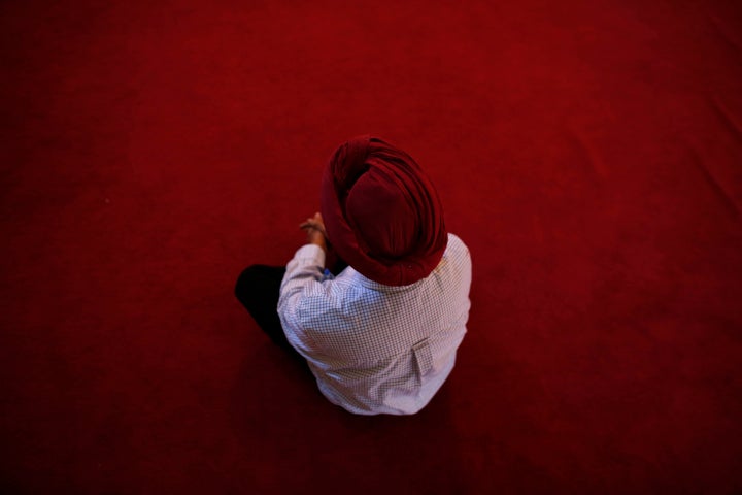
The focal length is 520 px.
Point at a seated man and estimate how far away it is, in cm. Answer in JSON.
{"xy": [377, 289], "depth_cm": 111.2}
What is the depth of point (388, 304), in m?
1.123
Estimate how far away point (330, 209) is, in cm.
102.1
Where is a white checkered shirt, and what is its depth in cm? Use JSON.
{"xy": [377, 329], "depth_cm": 114.3}
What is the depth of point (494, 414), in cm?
169.3
